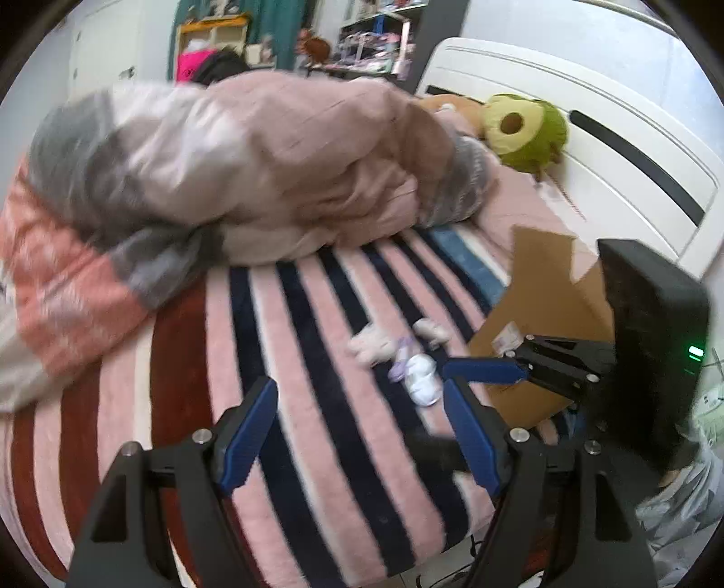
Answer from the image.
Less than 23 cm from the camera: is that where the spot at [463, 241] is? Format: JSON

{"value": false}

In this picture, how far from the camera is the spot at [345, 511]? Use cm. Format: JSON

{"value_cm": 19.4}

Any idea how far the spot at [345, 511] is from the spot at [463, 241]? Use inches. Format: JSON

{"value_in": 19.9}

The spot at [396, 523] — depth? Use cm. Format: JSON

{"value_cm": 19.4}

